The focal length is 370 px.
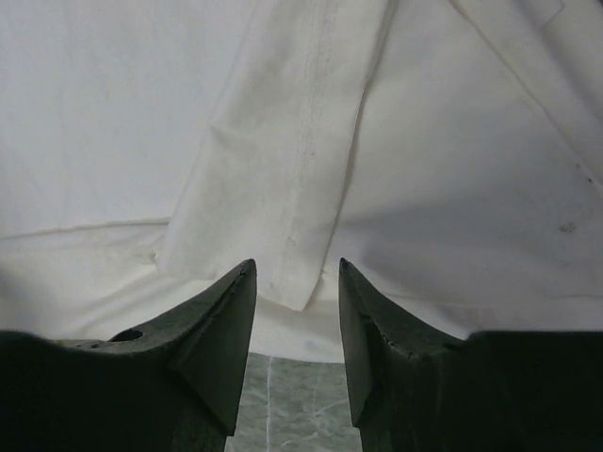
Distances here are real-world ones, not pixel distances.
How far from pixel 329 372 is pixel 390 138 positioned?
143 millimetres

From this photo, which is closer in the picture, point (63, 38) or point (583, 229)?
point (583, 229)

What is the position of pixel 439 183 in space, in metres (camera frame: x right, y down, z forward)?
(0.051, -0.016, 0.143)

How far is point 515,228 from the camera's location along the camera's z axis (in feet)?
0.45

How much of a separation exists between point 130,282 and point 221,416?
0.697 feet

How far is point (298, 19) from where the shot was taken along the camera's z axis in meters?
0.14

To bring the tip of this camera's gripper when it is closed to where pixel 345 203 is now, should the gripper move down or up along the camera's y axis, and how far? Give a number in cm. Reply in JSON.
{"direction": "up", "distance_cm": 2.8}

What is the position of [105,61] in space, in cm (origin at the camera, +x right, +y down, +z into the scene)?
(-11.0, -8.8, 19.8)

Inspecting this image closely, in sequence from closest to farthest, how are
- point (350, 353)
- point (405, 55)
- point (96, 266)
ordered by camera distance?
point (350, 353) → point (405, 55) → point (96, 266)

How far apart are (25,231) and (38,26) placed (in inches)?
7.56

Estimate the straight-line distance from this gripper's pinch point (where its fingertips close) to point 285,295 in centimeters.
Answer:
5.4

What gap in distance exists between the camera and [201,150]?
0.18m

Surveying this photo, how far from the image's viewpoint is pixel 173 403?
0.06 m

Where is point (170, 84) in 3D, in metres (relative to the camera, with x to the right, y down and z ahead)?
(-0.070, -0.070, 0.184)

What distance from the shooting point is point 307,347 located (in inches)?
8.16

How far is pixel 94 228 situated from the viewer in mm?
266

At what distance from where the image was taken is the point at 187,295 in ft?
0.82

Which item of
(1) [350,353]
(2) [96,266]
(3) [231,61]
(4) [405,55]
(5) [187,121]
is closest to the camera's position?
(1) [350,353]

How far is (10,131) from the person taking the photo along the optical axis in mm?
271

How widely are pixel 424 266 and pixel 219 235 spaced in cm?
10.7

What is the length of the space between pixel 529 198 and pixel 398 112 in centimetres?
5.6

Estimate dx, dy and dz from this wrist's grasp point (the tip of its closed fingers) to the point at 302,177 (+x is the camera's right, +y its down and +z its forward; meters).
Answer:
(0.003, -0.040, 0.019)

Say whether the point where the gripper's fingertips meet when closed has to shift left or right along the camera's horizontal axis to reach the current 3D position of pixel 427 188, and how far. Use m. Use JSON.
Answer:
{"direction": "right", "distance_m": 0.052}

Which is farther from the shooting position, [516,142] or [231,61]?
[231,61]

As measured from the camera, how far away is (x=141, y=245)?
248 mm

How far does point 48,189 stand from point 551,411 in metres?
0.33

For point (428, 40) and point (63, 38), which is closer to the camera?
point (428, 40)
